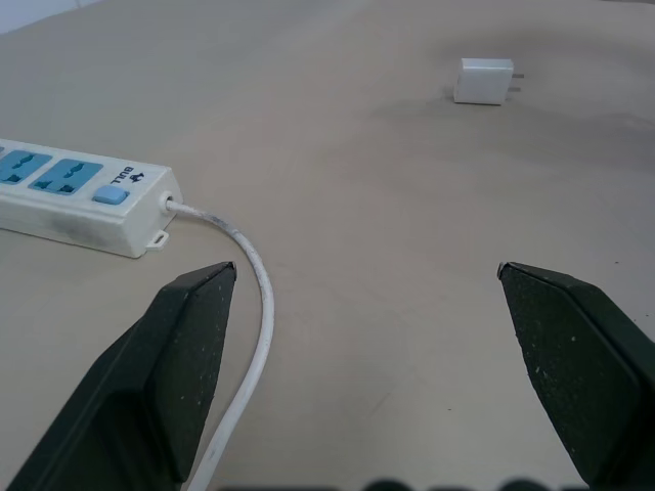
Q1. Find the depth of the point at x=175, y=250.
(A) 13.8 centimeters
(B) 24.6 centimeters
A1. B

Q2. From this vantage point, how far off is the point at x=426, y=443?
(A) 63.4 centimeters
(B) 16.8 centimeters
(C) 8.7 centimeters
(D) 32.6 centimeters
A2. B

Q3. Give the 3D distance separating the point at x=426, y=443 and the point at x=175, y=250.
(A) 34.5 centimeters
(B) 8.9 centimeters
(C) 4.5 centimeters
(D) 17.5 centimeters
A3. D

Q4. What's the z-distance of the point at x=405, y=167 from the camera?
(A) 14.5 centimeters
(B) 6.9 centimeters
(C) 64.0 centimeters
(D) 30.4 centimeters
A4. D

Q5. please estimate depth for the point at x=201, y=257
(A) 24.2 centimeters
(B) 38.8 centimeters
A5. A

